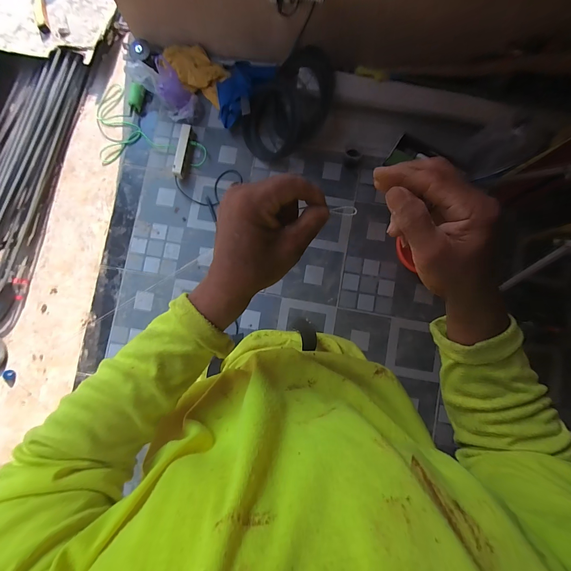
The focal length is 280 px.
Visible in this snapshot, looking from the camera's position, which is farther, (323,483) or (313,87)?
(313,87)

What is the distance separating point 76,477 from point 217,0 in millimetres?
1449

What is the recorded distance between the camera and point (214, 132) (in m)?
1.242

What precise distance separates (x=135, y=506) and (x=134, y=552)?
0.043 m

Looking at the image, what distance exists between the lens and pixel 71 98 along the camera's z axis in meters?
1.290

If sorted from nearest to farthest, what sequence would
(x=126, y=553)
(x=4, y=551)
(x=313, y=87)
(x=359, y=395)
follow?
(x=126, y=553), (x=4, y=551), (x=359, y=395), (x=313, y=87)

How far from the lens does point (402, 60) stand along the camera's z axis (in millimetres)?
1092

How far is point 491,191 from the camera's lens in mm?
1035

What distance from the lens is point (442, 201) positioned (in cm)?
21.4

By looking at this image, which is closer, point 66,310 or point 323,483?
point 323,483

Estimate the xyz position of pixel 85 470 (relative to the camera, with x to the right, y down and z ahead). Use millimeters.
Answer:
(-152, 141, 215)

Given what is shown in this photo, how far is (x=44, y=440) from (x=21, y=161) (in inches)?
61.39

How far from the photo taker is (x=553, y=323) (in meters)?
1.076

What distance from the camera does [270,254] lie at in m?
0.228

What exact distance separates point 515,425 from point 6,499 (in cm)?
41.1

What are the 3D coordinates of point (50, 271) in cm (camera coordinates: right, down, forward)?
(-107.1, -6.2, 128.8)

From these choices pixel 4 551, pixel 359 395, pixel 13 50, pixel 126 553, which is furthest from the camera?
pixel 13 50

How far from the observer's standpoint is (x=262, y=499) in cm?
16.5

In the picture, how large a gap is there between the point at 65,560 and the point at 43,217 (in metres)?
1.571

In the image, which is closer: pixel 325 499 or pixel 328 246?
pixel 325 499

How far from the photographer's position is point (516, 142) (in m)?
0.961

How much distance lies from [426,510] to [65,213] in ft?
5.349

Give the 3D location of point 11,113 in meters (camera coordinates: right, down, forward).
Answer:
(-1.219, -0.767, 1.258)
